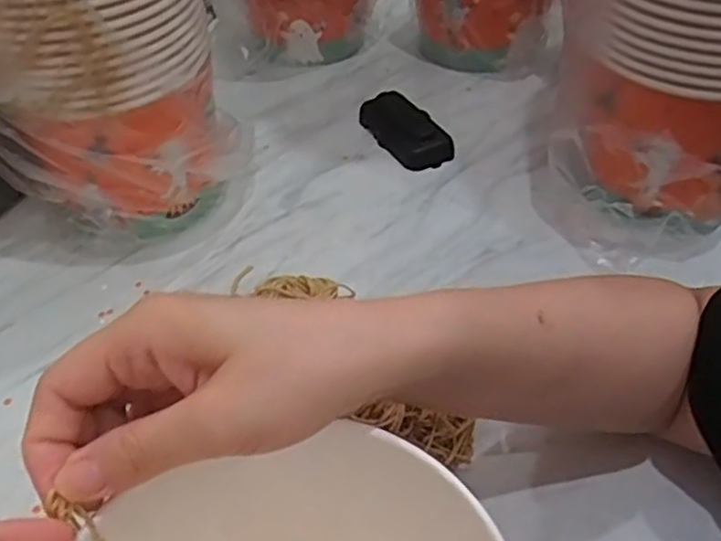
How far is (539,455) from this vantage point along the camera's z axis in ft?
1.374

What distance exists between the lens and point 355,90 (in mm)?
717

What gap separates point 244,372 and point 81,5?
0.285 metres

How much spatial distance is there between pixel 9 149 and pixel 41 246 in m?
0.110

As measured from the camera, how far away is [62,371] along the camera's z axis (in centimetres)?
24.0

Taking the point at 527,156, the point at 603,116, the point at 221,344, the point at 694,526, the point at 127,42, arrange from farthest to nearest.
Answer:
the point at 527,156 > the point at 603,116 > the point at 127,42 > the point at 694,526 > the point at 221,344

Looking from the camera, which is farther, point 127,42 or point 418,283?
point 418,283

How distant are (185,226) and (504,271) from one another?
0.264 meters

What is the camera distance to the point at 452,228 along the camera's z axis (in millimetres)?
559

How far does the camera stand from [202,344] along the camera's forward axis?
0.766ft

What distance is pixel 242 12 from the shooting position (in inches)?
27.93

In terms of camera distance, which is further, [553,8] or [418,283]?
[553,8]

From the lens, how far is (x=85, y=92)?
447 mm

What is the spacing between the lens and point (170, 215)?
55.9 centimetres

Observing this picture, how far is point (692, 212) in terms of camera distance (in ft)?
1.618

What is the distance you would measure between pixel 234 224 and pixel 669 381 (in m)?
0.355

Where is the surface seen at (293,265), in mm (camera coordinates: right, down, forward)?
(-54, -4, 548)

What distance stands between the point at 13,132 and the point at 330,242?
243 mm

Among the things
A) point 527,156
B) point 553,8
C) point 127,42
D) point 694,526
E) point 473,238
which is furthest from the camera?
point 553,8

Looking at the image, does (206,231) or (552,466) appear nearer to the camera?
(552,466)

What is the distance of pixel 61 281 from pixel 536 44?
1.692 ft

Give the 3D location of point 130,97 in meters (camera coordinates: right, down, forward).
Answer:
(-0.153, -0.115, 0.452)

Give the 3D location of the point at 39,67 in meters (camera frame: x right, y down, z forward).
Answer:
(-0.206, -0.130, 0.438)
